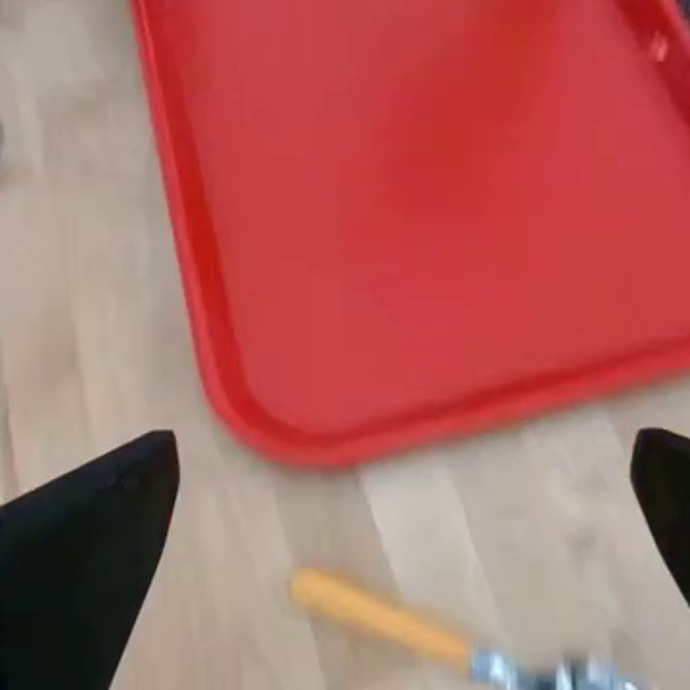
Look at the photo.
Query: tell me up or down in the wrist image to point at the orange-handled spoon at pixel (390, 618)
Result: down
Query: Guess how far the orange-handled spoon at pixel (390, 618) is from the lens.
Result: 31.2 cm
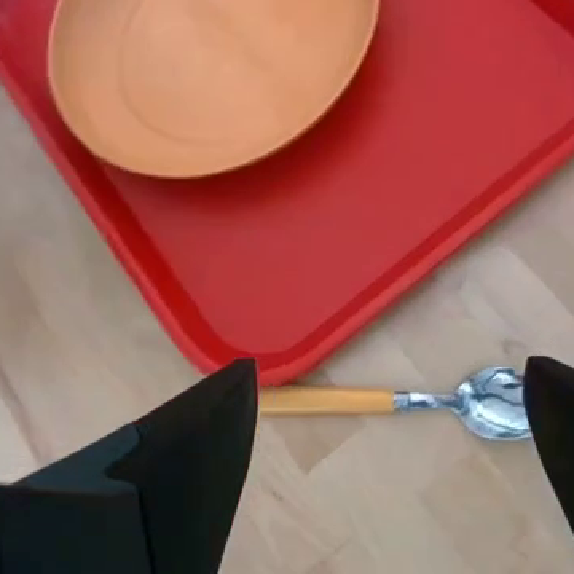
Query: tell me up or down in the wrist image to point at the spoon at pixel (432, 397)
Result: down
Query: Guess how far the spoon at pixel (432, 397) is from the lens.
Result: 31.4 cm
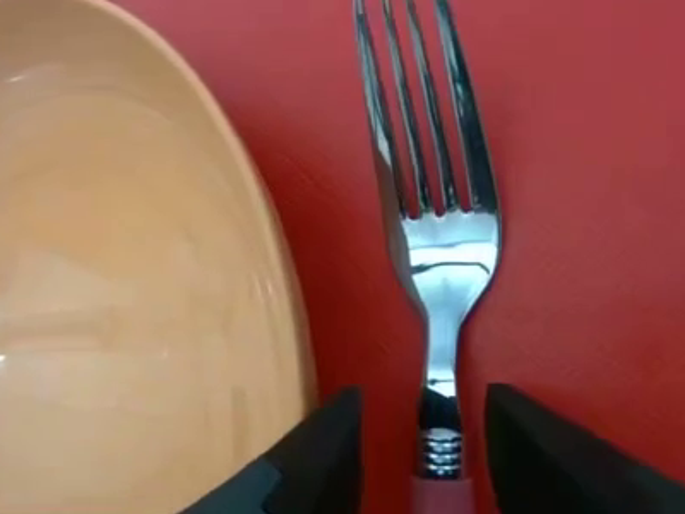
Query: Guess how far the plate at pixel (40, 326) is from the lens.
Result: 18.2 cm
